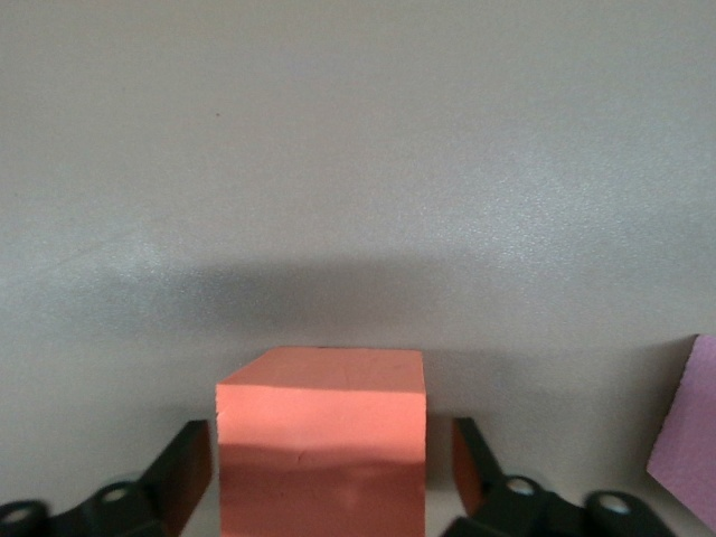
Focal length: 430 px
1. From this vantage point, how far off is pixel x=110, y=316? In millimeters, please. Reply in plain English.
That's 194 millimetres.
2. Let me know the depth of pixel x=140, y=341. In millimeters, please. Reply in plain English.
It's about 193 millimetres away.
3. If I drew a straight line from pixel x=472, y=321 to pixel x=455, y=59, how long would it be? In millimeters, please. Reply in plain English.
Approximately 107 millimetres.
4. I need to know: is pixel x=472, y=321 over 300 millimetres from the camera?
No
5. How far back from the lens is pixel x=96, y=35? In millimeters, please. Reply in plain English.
I'd say 191 millimetres.
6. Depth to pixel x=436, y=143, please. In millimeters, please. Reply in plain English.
Around 176 millimetres.
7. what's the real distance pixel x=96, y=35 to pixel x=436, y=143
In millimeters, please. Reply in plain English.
My estimate is 158 millimetres.
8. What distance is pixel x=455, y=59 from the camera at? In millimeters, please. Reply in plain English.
It's about 174 millimetres away.
